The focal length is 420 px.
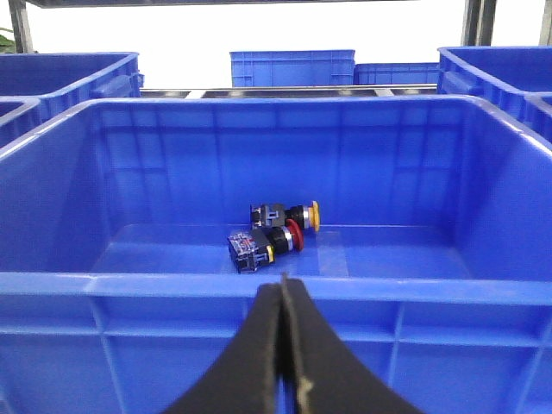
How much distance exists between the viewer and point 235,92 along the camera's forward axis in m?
1.041

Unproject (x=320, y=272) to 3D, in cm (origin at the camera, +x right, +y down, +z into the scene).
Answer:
(4.2, 7.6, 43.0)

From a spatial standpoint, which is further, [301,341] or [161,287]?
[161,287]

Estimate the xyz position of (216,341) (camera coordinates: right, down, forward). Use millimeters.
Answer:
(-30, 67, 198)

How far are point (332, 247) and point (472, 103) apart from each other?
0.203 metres

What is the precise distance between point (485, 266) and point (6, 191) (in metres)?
0.405

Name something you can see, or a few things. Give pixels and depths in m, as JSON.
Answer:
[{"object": "red button", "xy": [296, 235], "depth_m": 0.456}, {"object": "yellow button", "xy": [312, 215], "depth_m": 0.475}]

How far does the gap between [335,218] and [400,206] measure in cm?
7.6

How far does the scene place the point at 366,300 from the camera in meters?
0.182

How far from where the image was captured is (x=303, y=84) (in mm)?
1300

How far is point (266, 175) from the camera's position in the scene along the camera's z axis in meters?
0.482

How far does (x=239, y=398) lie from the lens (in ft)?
0.214

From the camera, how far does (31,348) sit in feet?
0.682

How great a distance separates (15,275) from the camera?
0.192 metres

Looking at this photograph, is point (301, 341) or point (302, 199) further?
point (302, 199)

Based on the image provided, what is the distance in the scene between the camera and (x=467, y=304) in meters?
0.181

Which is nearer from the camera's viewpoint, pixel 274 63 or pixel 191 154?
pixel 191 154

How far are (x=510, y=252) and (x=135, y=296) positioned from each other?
29.9cm
